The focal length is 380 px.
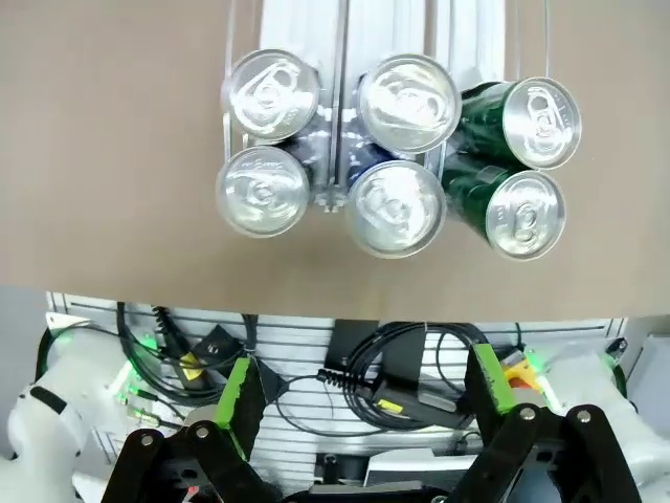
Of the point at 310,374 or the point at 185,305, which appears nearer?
the point at 185,305

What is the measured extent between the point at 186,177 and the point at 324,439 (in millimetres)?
504

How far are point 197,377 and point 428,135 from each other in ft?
1.69

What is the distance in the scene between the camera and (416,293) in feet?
1.19

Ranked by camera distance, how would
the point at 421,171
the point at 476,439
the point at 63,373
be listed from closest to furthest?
the point at 421,171 < the point at 63,373 < the point at 476,439

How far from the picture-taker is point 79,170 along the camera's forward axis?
0.33 meters

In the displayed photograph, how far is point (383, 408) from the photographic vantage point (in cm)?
54.4

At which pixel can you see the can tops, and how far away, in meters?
(397,204), 0.191 meters

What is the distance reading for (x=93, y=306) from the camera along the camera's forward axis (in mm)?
532

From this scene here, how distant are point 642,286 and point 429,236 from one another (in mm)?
371

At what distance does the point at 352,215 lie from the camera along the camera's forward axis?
0.19 meters

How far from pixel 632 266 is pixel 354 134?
357mm

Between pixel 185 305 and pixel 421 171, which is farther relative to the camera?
pixel 185 305

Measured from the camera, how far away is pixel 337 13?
10.79 inches

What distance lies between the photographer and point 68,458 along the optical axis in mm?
356

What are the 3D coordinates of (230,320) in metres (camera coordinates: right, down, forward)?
(-0.151, 0.094, 0.538)

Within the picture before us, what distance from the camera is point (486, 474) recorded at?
2.83 inches

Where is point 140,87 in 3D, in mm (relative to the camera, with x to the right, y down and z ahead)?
(-182, -158, 301)
